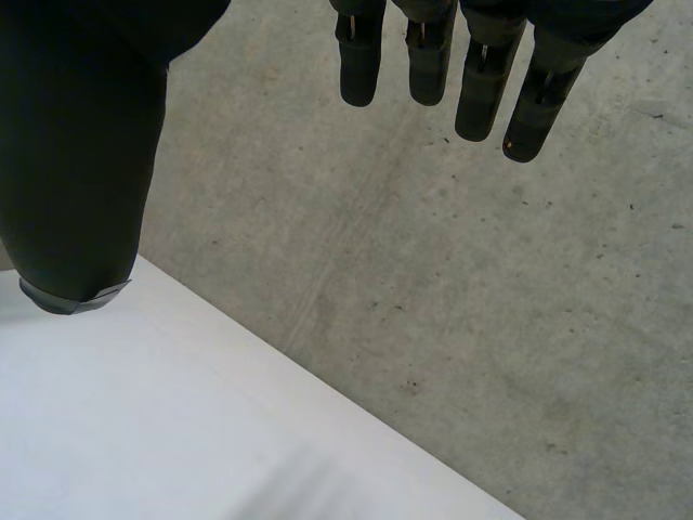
point [327, 414] distance to camera: 23.4 in
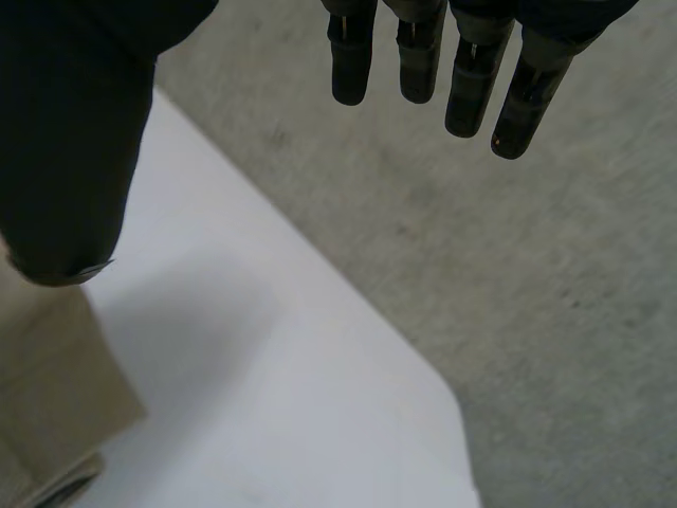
point [629, 34] distance to camera: 17.8 in
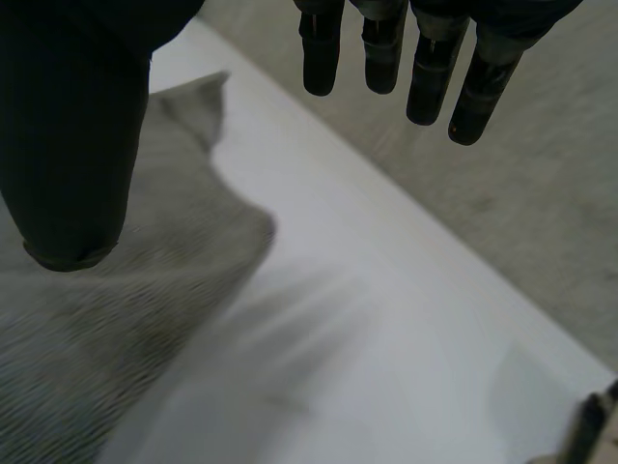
point [496, 395] distance to camera: 14.2 in
